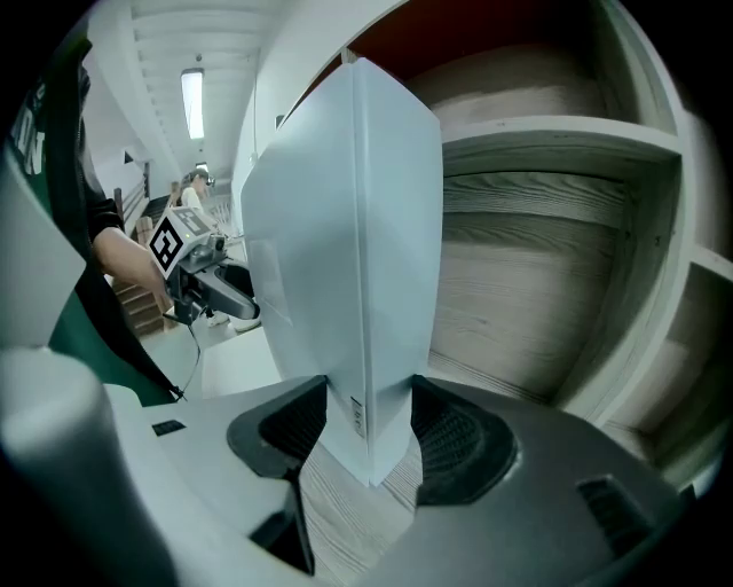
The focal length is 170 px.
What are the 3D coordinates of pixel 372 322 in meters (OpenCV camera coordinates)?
(0.002, 0.011, 0.066)

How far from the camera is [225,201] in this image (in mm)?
2995

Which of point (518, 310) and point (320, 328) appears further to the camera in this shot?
point (518, 310)

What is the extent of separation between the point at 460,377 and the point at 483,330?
9.8cm

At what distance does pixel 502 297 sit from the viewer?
0.746 feet

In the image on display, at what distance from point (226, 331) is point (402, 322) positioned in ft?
6.067

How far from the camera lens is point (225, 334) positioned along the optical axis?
1299 millimetres

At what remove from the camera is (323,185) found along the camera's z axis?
61mm

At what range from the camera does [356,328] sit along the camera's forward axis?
0.068 metres

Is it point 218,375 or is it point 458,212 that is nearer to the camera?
point 458,212

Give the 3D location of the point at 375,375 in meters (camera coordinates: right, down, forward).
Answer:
(0.004, 0.038, 0.075)

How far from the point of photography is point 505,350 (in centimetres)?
23.9

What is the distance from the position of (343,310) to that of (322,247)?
28 millimetres

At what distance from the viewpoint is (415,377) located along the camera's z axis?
94 mm

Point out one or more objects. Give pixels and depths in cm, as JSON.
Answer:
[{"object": "box", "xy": [356, 229], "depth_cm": 5.6}]

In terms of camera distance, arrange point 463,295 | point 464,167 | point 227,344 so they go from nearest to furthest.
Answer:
point 464,167 < point 463,295 < point 227,344

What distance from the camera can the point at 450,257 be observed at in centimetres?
27.5

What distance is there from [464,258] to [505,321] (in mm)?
122
